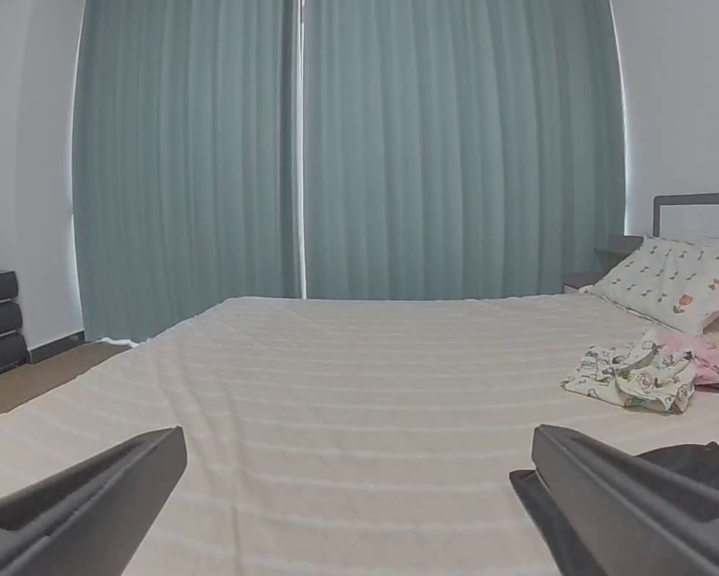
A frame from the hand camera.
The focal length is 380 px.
1. How far is the surface at column 53, row 338 from me, looking through this camera?
A) 273 cm B) 138 cm C) 194 cm D) 384 cm
C
2. How far is the surface at column 515, row 208 from me, looking through this camera?
A) 186 cm B) 453 cm C) 119 cm D) 290 cm
A
3. How far is the surface at column 265, row 304 from me, looking through this camera?
A) 160 cm B) 108 cm
A
